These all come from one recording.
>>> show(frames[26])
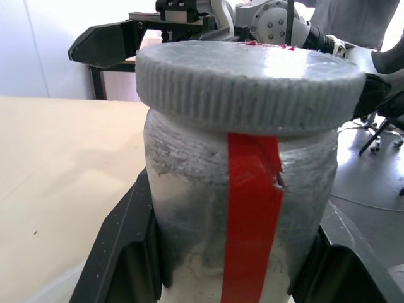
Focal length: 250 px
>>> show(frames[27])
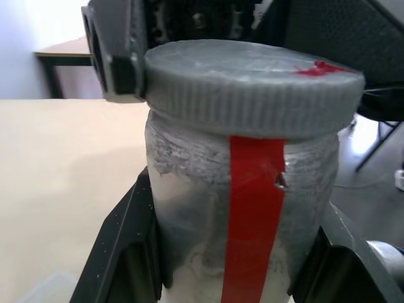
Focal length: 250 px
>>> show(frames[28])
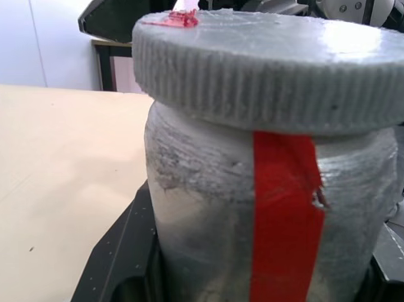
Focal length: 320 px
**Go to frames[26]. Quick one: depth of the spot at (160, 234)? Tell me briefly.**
Its depth is about 64 millimeters.

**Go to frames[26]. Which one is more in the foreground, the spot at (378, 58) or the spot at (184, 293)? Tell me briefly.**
Pretty sure it's the spot at (184, 293).

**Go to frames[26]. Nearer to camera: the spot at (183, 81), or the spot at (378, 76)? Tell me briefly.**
I'd say the spot at (183, 81).

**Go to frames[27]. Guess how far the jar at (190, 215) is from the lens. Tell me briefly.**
It's roughly 56 millimeters from the lens.

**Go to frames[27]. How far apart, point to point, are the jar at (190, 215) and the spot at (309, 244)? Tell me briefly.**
I'd say 31 millimeters.

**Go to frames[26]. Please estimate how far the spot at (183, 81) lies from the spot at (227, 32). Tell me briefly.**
Around 172 millimeters, point to point.

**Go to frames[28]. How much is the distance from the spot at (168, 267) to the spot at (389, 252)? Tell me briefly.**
About 44 millimeters apart.

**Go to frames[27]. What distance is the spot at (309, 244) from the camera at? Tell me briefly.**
About 61 millimeters.

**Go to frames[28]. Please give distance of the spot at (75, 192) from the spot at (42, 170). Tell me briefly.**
Approximately 71 millimeters.

